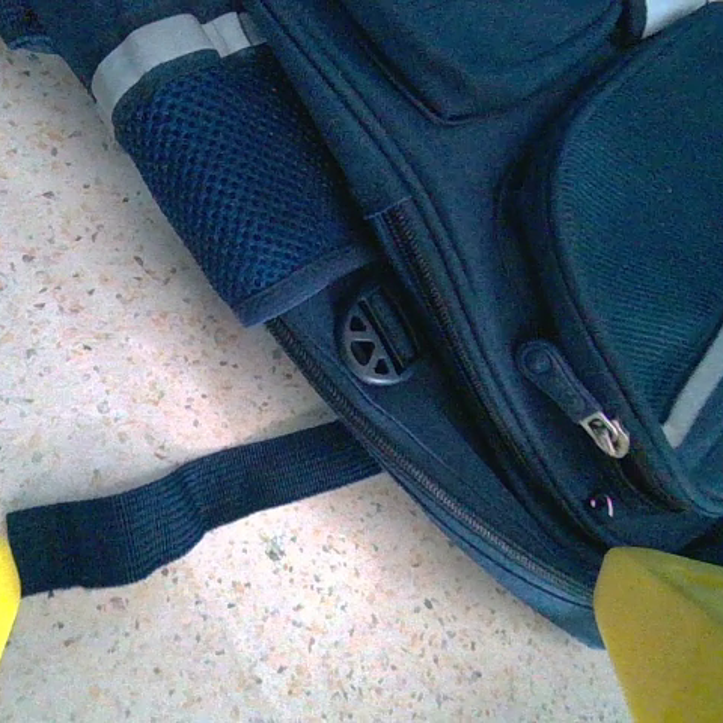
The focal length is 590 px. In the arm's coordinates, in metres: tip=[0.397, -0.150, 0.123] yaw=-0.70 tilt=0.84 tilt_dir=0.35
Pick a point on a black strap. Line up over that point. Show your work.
Black strap: at (107, 541)
Going straight down, the gripper lands at: (140, 536)
Offset right in the image: about -0.010 m
Offset up in the image: about -0.001 m
Image right, in the arm's axes = (cos(yaw), sin(yaw)) = (cos(-0.70), sin(-0.70)) = (0.765, -0.644)
Image up, in the arm's axes = (-sin(yaw), cos(yaw)) = (0.644, 0.765)
Move = offset right * image right + offset up * image up = -0.010 * (0.765, -0.644) + (-0.001) * (0.644, 0.765) = (-0.008, 0.006) m
Target = tip + move = (0.397, -0.150) + (-0.008, 0.006) = (0.389, -0.144) m
Distance to move = sqrt((-0.008)^2 + 0.006^2) = 0.010 m
Lined up before moving (within 0.02 m)? 0.010 < 0.02, so yes
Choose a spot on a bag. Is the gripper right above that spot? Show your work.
Bag: at (496, 217)
Going straight down, the gripper lands at: (140, 536)
Offset right in the image: about 0.085 m
Offset up in the image: about 0.098 m
Image right, in the arm's axes = (cos(yaw), sin(yaw)) = (cos(-0.70), sin(-0.70)) = (0.765, -0.644)
Image up, in the arm's axes = (-sin(yaw), cos(yaw)) = (0.644, 0.765)
Move = offset right * image right + offset up * image up = 0.085 * (0.765, -0.644) + 0.098 * (0.644, 0.765) = (0.128, 0.020) m
Target = tip + move = (0.397, -0.150) + (0.128, 0.020) = (0.525, -0.130) m
Distance to move = sqrt(0.128^2 + 0.020^2) = 0.130 m
Lined up (within 0.02 m)? 0.130 >= 0.02, so no
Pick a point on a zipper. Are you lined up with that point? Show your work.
Zipper: at (395, 463)
Going straight down, the gripper lands at: (140, 536)
Offset right in the image: about 0.068 m
Offset up in the image: about 0.023 m
Image right, in the arm's axes = (cos(yaw), sin(yaw)) = (cos(-0.70), sin(-0.70)) = (0.765, -0.644)
Image up, in the arm's axes = (-sin(yaw), cos(yaw)) = (0.644, 0.765)
Move = offset right * image right + offset up * image up = 0.068 * (0.765, -0.644) + 0.023 * (0.644, 0.765) = (0.067, -0.026) m
Target = tip + move = (0.397, -0.150) + (0.067, -0.026) = (0.464, -0.176) m
Distance to move = sqrt(0.067^2 + (-0.026)^2) = 0.072 m
Lined up (within 0.02 m)? 0.072 >= 0.02, so no
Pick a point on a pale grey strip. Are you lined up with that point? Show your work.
Pale grey strip: at (713, 368)
Going straight down, the gripper lands at: (140, 536)
Offset right in the image: about 0.173 m
Offset up in the image: about 0.057 m
Image right, in the arm's axes = (cos(yaw), sin(yaw)) = (cos(-0.70), sin(-0.70)) = (0.765, -0.644)
Image up, in the arm's axes = (-sin(yaw), cos(yaw)) = (0.644, 0.765)
Move = offset right * image right + offset up * image up = 0.173 * (0.765, -0.644) + 0.057 * (0.644, 0.765) = (0.169, -0.068) m
Target = tip + move = (0.397, -0.150) + (0.169, -0.068) = (0.566, -0.218) m
Distance to move = sqrt(0.169^2 + (-0.068)^2) = 0.182 m
Lined up (within 0.02 m)? 0.182 >= 0.02, so no
